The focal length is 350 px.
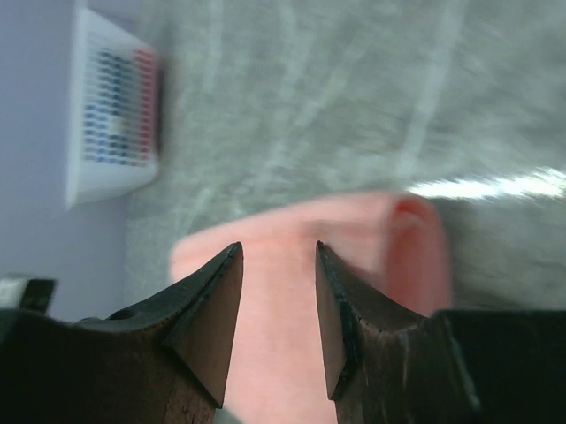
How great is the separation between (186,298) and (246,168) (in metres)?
0.185

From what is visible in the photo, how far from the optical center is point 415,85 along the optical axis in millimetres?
141

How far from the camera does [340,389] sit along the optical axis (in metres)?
0.078

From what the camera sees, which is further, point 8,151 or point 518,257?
point 8,151

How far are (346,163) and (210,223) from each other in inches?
7.20

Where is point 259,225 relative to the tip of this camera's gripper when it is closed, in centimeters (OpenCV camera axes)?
(-1.3, -0.9, 6.4)

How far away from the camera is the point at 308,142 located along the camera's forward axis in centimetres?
20.0

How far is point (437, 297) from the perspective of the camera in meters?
0.124

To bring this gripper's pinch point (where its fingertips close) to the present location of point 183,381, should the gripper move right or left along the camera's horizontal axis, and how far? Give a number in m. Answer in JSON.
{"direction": "left", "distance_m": 0.017}

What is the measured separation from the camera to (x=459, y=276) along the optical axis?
12.3cm

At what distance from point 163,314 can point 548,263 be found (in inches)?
4.20

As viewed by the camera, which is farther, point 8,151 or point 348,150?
point 8,151

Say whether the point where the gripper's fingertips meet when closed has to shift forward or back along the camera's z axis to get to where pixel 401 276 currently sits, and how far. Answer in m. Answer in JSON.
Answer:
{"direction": "back", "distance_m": 0.026}

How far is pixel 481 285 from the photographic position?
0.116 metres

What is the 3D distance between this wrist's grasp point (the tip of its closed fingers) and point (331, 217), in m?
0.028

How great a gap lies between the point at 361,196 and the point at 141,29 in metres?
0.695

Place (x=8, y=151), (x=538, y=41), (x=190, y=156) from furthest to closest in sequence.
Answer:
(x=8, y=151) > (x=190, y=156) > (x=538, y=41)

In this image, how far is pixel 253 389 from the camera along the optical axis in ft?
0.704

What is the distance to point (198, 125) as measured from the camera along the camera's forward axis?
14.16 inches

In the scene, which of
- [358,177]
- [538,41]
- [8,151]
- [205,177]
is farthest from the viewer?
[8,151]

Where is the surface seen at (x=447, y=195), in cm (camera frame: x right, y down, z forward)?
(5.8, -0.5, 12.8)

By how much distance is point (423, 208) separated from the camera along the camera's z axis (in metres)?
0.127

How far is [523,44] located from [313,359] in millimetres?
156

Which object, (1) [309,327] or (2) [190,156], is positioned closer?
(1) [309,327]

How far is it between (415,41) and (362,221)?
0.256 feet

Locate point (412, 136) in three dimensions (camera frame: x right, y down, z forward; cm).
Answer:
(5.0, -3.0, 14.1)

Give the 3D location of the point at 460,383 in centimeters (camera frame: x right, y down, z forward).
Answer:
(1.5, 1.6, 3.1)
